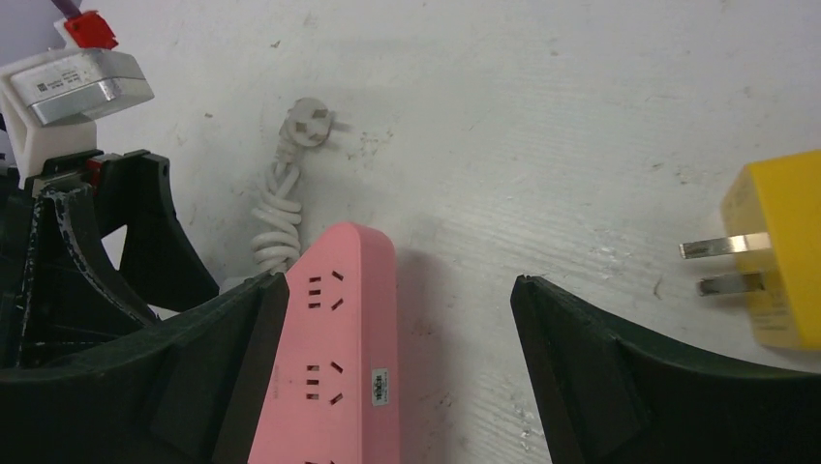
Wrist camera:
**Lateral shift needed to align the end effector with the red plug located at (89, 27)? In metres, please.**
0.147 m to the left

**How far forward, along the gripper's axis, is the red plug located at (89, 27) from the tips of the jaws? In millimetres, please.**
118 mm

